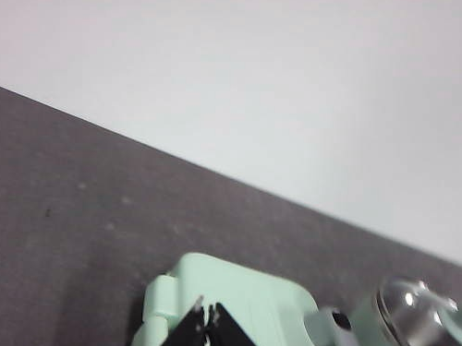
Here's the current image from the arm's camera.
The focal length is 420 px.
vertical offset, wrist-cam image, gripper line to the lid
Options: down 0.177 metres | up 0.177 metres
Answer:
down 0.177 metres
How far in front of the tool tip does the lid sit along the tool axis, ignoring sideways offset?
Options: 0.455 metres | 0.867 metres | 0.239 metres
Answer:
0.239 metres
Can you confirm the lid lies to the right of the end effector?
Options: Yes | No
Answer:
Yes
